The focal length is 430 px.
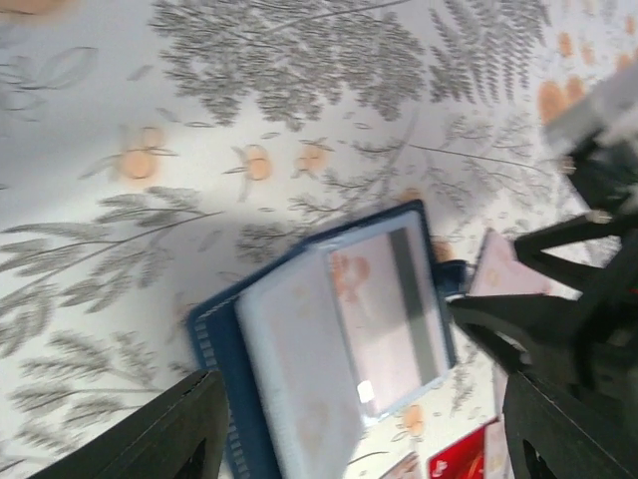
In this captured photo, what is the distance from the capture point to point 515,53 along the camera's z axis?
290 millimetres

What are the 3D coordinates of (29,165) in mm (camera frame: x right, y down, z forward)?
(-93, -24, 147)

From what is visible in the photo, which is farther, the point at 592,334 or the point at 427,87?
the point at 427,87

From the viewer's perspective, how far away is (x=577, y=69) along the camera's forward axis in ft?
1.111

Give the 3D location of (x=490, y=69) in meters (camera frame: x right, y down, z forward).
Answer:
(0.114, -0.113, 0.276)

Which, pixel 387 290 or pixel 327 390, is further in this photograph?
pixel 387 290

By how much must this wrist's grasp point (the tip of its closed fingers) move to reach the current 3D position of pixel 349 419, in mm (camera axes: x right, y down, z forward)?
(3, 49, 104)

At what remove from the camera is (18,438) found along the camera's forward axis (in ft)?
0.483

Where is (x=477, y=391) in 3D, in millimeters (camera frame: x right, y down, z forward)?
(103, 99, 273)

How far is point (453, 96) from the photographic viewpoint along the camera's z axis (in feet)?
0.840

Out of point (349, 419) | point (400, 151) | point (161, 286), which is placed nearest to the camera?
point (161, 286)

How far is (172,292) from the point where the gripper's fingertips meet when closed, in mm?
103

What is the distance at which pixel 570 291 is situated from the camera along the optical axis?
317 mm

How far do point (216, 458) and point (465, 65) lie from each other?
0.256 meters

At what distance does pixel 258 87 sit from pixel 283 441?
0.143 m

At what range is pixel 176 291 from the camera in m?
0.173

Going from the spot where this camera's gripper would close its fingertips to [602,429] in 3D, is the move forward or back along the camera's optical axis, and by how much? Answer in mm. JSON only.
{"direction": "back", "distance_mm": 33}

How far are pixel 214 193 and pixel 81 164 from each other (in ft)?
0.154

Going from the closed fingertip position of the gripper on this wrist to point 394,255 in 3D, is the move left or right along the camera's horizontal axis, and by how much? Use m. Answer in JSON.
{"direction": "right", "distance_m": 0.028}

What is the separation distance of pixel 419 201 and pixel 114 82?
15.7 centimetres

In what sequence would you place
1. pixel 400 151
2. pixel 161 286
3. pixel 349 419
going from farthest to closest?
pixel 400 151 > pixel 349 419 > pixel 161 286

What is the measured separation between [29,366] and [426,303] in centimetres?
17.5

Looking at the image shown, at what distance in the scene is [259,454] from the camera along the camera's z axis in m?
0.164

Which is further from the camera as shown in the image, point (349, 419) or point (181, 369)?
point (349, 419)

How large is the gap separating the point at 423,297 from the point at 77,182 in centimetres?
16.7

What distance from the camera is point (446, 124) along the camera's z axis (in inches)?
9.96

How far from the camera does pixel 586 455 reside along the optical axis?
2.30 inches
